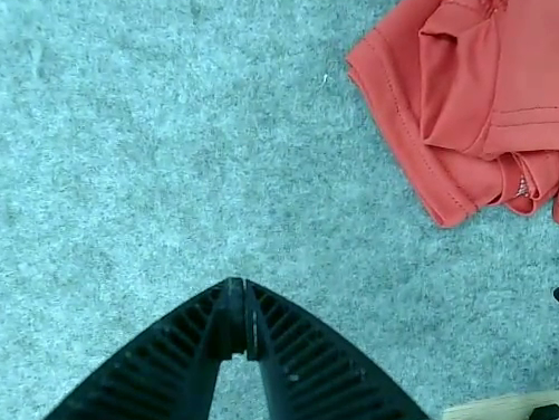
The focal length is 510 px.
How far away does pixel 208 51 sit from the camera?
23.6 centimetres

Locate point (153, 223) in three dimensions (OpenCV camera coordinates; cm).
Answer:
(-6.3, 0.7, 25.1)

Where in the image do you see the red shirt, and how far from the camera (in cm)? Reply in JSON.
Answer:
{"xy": [511, 72], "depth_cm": 22.9}

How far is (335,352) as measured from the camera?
10.3cm

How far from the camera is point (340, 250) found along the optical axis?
0.860ft

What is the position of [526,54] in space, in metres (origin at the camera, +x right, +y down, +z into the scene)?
(0.108, -0.068, 0.226)

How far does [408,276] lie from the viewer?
26.9 centimetres

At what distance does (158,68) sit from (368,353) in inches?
7.15

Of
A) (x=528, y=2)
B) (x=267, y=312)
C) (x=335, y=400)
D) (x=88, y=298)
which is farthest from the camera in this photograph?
(x=88, y=298)

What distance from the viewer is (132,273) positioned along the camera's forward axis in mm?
256

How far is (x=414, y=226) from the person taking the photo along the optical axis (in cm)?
26.3

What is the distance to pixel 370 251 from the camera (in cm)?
26.4

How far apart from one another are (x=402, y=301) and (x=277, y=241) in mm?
75

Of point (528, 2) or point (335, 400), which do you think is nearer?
point (335, 400)

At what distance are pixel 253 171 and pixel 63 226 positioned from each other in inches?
3.84

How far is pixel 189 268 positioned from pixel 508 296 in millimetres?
170

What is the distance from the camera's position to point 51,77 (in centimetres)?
23.2
